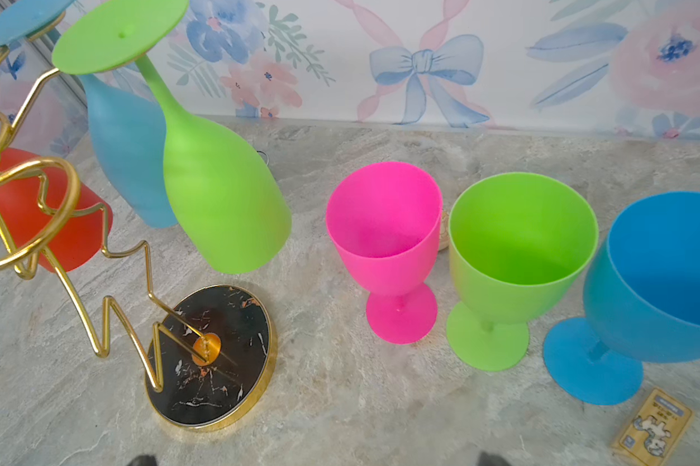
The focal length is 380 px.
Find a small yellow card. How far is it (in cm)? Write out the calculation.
Position in the image: (648, 437)
Endpoints: (633, 462), (675, 399)
Span in pixels = sqrt((675 - 633)^2 + (462 - 399)^2) = 76 px
Physical span ≈ 5.9 cm
Depth = focal length * physical span / span in pixels = 380 * 5.9 / 76 = 29.5 cm
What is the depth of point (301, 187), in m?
0.533
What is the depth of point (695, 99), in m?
0.406
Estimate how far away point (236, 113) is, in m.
0.680
